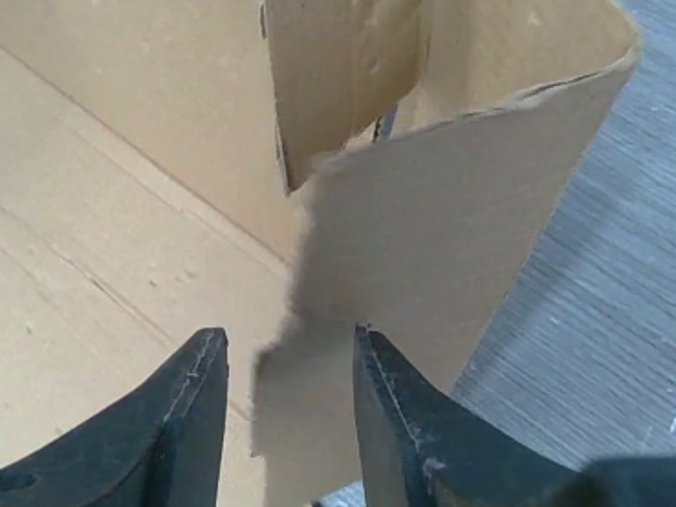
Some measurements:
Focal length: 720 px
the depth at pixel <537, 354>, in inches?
10.8
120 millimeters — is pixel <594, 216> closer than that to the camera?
no
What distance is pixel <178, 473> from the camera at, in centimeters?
8.7
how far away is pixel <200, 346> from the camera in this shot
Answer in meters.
0.129
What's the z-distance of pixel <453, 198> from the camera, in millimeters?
138
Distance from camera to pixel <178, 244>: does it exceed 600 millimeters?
no
